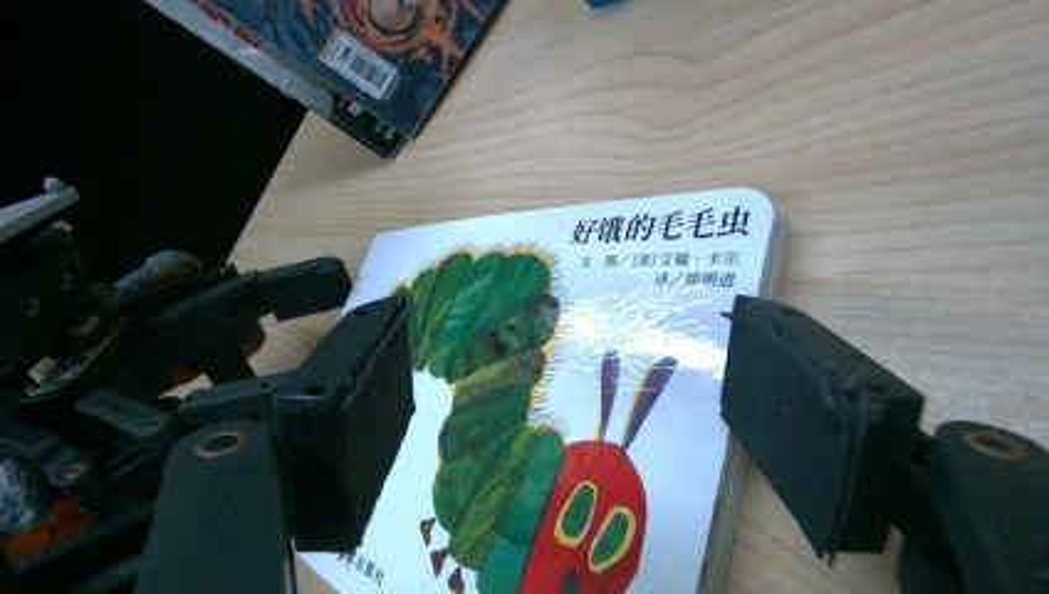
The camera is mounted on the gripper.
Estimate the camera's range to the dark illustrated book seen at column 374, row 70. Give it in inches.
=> The depth is 11.7 in.
